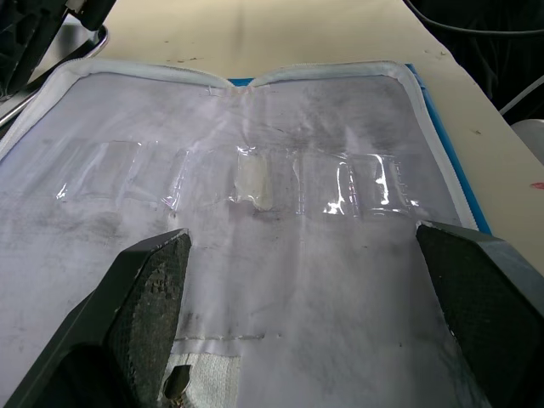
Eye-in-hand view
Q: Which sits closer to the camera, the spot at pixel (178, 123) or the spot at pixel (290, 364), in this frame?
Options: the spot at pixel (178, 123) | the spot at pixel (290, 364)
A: the spot at pixel (290, 364)
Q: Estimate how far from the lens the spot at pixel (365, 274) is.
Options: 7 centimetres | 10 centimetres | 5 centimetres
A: 10 centimetres
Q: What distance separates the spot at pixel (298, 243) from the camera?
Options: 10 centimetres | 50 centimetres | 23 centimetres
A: 10 centimetres
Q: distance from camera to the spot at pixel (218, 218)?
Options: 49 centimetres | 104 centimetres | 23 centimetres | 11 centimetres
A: 11 centimetres
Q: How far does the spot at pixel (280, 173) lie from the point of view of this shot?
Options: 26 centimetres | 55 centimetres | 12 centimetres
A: 12 centimetres
